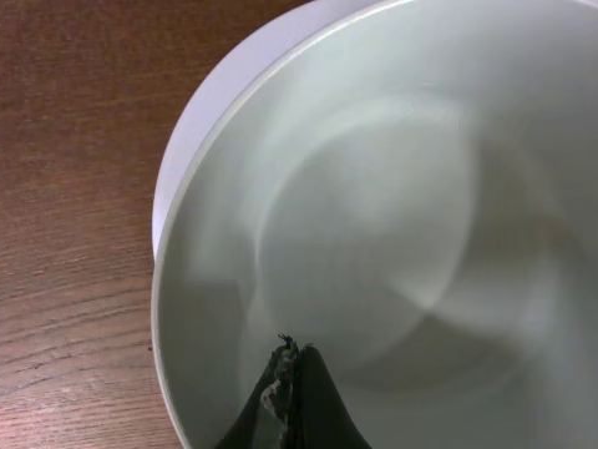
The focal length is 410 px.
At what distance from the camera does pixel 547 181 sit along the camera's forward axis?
0.346 feet

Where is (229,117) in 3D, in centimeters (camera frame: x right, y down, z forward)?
(-1.1, -1.8, 6.7)

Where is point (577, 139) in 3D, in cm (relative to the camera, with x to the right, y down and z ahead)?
(6.6, -2.0, 9.4)

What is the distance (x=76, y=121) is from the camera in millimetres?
151

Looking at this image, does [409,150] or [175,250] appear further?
[409,150]

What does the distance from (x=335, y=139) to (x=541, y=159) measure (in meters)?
0.054

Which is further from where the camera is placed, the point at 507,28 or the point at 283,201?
the point at 283,201

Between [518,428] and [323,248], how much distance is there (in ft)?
0.228

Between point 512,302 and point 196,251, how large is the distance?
0.090 metres

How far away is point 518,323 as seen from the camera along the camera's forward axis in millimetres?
113

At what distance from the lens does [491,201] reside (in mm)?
113

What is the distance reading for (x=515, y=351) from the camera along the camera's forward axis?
0.370 feet

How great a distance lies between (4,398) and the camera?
16.7cm

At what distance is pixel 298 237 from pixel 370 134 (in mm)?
34

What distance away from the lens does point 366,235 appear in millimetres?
115

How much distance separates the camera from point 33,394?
0.167 meters
